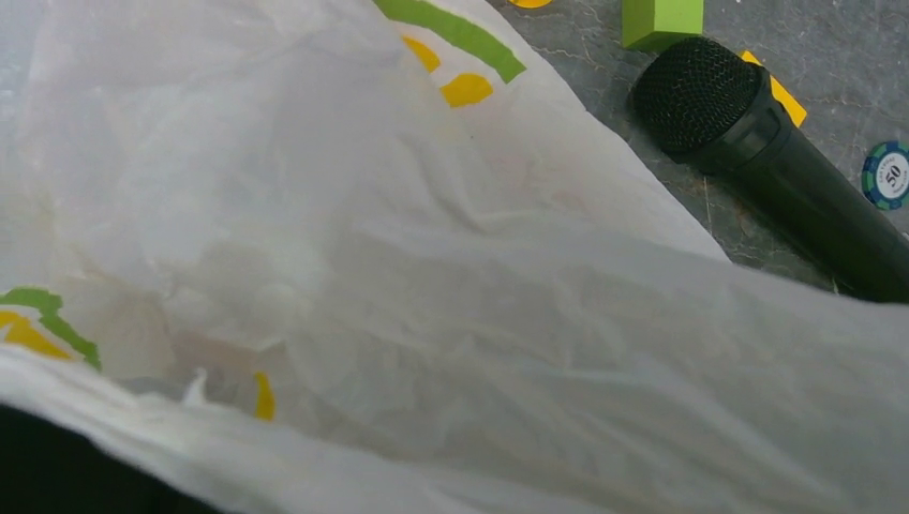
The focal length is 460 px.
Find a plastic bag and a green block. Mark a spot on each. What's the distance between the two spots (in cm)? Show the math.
Plastic bag: pixel (279, 230), depth ≈ 17.1 cm
Green block: pixel (660, 21), depth ≈ 20.0 cm
Difference in the image plane ≈ 18.0 cm
Depth difference = 20.0 - 17.1 = 2.9 cm
Distance = √(difference in the image plane² + depth difference²) = √(18.0² + 2.9²) = 18.2 cm
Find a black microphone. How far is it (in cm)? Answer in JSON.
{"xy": [709, 109], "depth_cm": 19.0}
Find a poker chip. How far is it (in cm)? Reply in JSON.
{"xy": [884, 171], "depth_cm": 26.8}
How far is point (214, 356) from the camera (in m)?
0.160
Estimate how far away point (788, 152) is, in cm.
20.1
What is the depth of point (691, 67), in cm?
19.1
